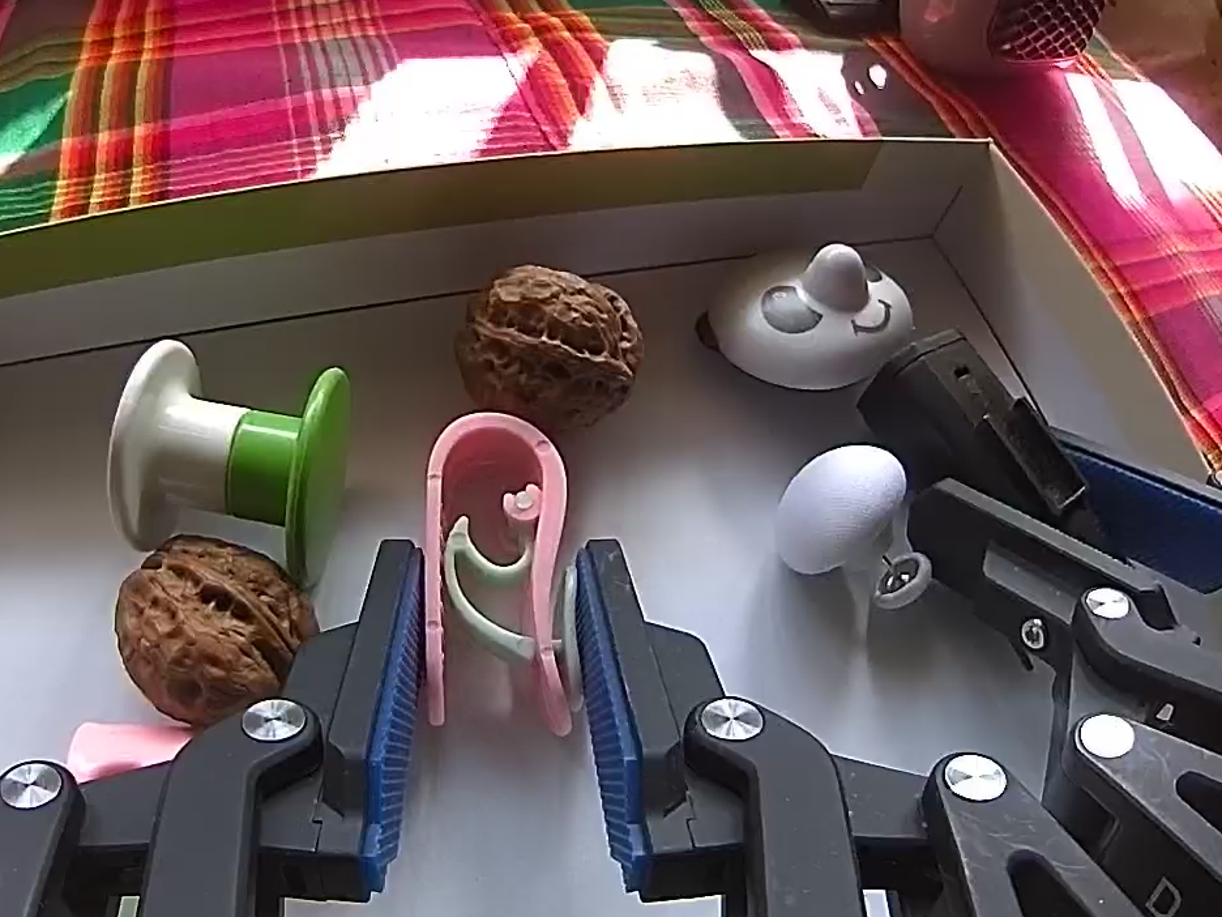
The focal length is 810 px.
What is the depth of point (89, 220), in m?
0.124
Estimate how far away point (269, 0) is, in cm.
23.1
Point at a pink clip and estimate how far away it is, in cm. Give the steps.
Location: (485, 450)
Endpoints: (426, 573), (558, 573)
Size in the image = 558 - 426 = 132 px
True size: about 1.9 cm
Distance = focal length * true size / size in the image = 810 * 1.9 / 132 = 11.7 cm
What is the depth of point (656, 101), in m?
0.215
